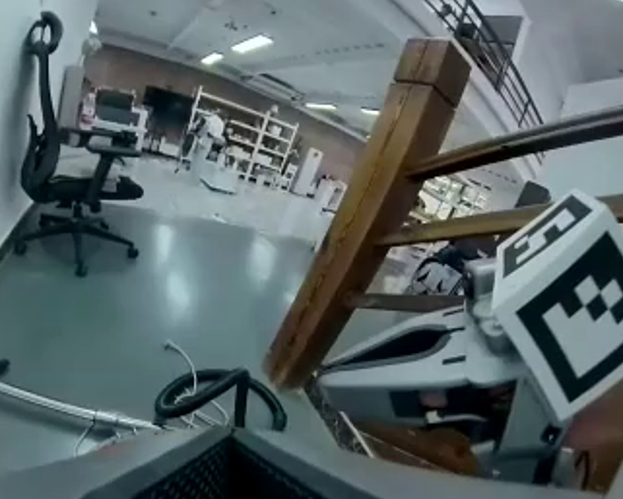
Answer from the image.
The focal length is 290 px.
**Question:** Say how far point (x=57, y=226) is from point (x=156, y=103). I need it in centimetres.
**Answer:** The distance is about 516.6 cm.

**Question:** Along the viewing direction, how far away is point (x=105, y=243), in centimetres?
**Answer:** Depth: 149.4 cm.

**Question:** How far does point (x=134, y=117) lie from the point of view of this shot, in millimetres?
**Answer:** I'd say 4086 mm.

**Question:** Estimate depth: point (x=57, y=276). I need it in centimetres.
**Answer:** Roughly 103.4 cm.

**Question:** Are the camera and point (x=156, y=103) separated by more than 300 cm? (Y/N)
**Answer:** Y.

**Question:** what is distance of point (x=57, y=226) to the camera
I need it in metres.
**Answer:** I'd estimate 1.163 m.

